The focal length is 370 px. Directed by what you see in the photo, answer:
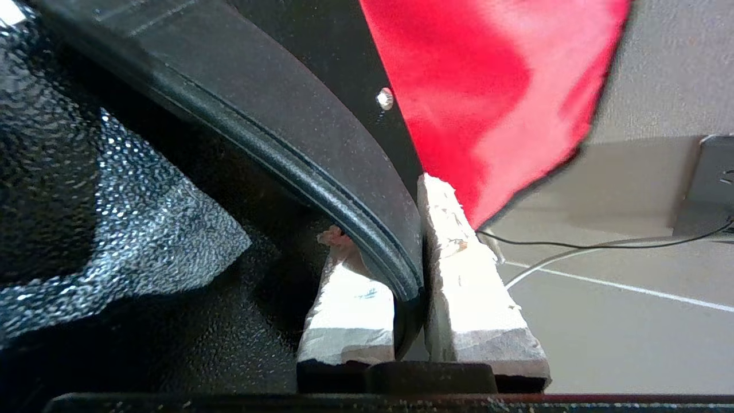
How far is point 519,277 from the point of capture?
692 mm

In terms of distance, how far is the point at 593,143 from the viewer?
338mm
